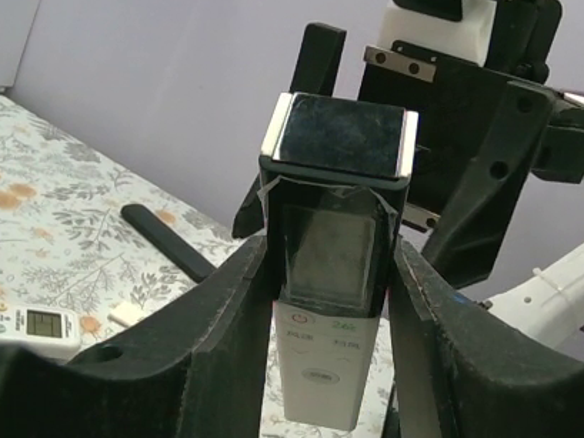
<question>How far off is the spot at (321, 347) from whoever took this picture? (Unit: inches) Round it. Just the number.</question>
<answer>6</answer>
<question>Which is closer to the camera if you compare the spot at (152, 296) and the spot at (426, 146)?</question>
<answer>spot at (426, 146)</answer>
<question>The spot at (403, 337) is less than 2.2 inches from camera, true? Yes or no?</question>
<answer>No</answer>
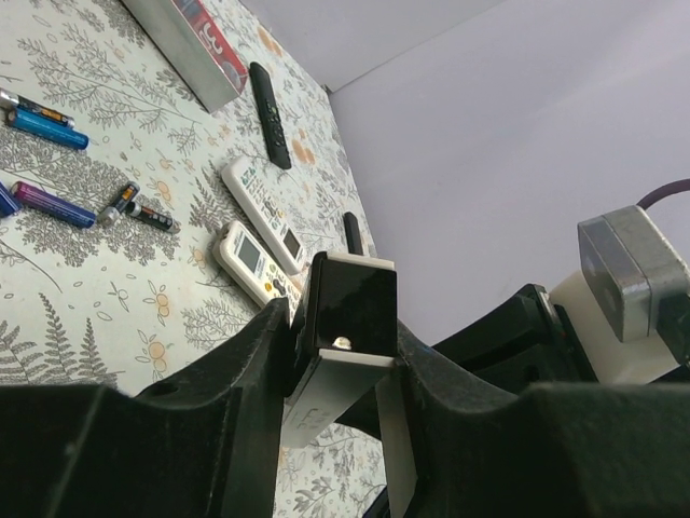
<question>How far off is the spot at (341, 157) from whoever took this picture? (Unit: inches) Round it. Just the number.</question>
<answer>33</answer>
<question>Which is closer to the camera if you compare the spot at (35, 45) and the spot at (273, 381)?</question>
<answer>spot at (273, 381)</answer>
<question>The spot at (689, 228) is less than 50 inches from camera, true? Yes or no?</question>
<answer>Yes</answer>
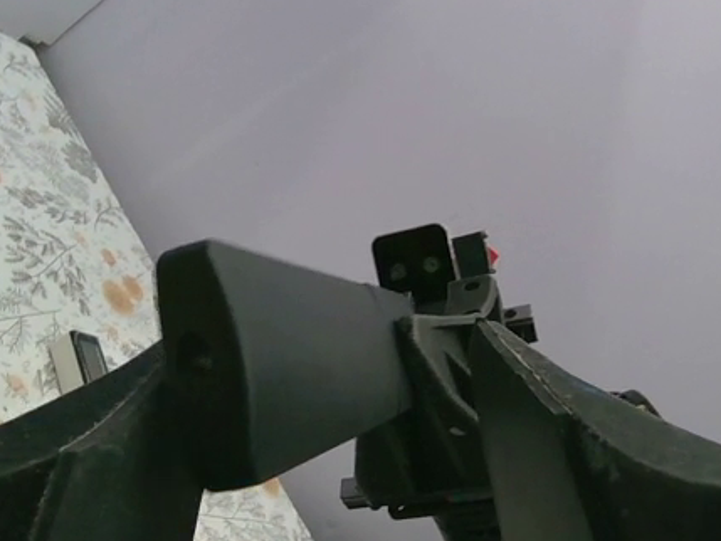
<question>How far off is the spot at (84, 380) from whoever took this picture? (Unit: inches) Round it. Just the number.</question>
<answer>19</answer>
<question>Which is closer to the camera if you compare the spot at (278, 89) and the spot at (204, 313)?</question>
<answer>spot at (204, 313)</answer>
<question>The spot at (478, 399) is less than 10 inches from camera, true? Yes or no?</question>
<answer>Yes</answer>
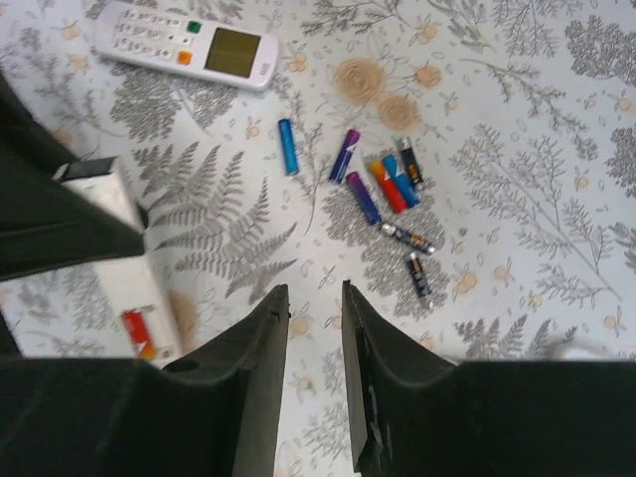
<question>How far off is the spot at (504, 338) from whoever took this picture? (Unit: inches) Round it. Just the number.</question>
<answer>11</answer>
<question>Which is closer to the camera if you compare the spot at (115, 252) and the spot at (262, 198)?</question>
<answer>spot at (115, 252)</answer>
<question>The spot at (502, 329) is less than 8 inches from camera, true? Yes or no?</question>
<answer>No</answer>
